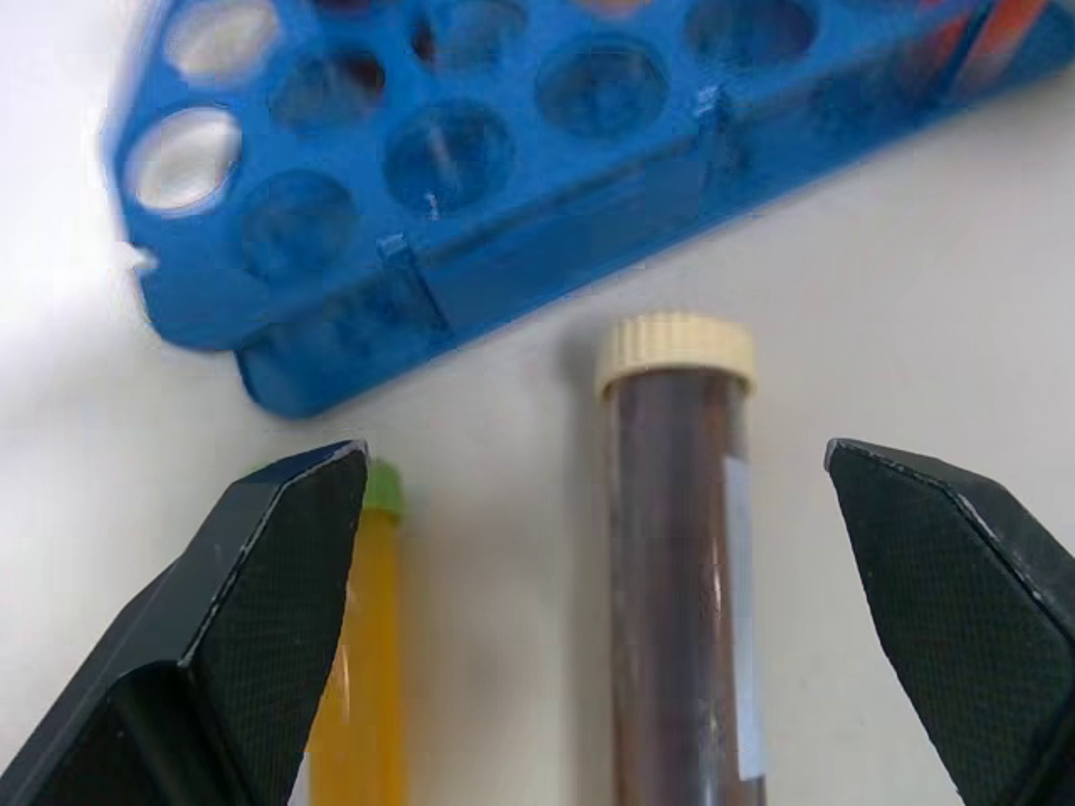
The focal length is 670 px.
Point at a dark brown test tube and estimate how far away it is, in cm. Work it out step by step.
Position in the image: (677, 370)
Edges: (613, 562), (749, 558)
Span in the image = √((749 − 613)² + (562 − 558)²) = 136 px
Physical span ≈ 2.6 cm
Depth = focal length × physical span ÷ span in the image = 670 × 2.6 ÷ 136 = 12.8 cm
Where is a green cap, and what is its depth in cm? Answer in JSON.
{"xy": [382, 482], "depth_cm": 14.7}
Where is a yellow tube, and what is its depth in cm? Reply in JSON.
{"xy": [356, 737], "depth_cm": 12.2}
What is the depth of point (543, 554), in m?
0.15
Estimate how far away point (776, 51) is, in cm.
13.8
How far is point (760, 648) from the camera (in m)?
0.14
